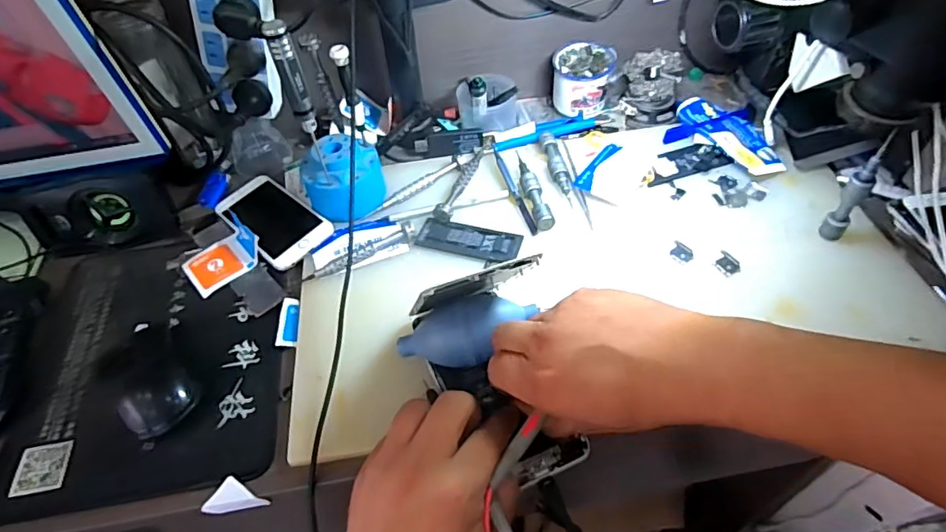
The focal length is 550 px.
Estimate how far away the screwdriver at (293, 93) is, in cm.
43.2
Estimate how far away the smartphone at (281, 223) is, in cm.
54.4
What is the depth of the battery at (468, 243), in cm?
50.1
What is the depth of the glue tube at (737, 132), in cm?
55.8
